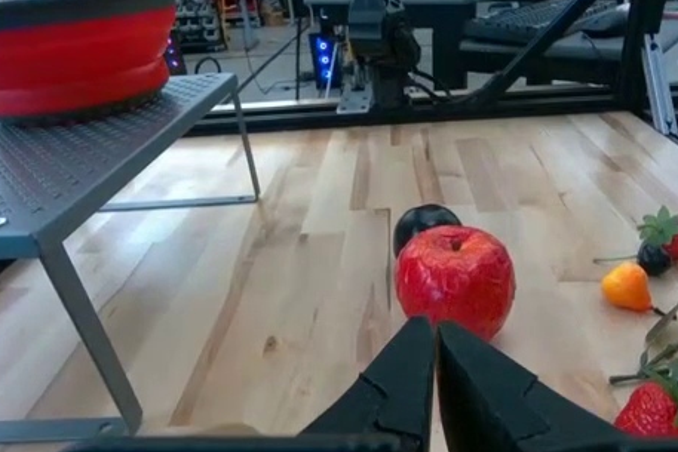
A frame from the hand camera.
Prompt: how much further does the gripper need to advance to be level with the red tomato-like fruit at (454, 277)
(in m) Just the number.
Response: 0.171

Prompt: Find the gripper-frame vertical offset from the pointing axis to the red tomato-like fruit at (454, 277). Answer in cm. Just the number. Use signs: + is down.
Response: 5.7

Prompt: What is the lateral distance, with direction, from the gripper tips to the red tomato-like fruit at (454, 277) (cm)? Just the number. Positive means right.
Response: 2.9

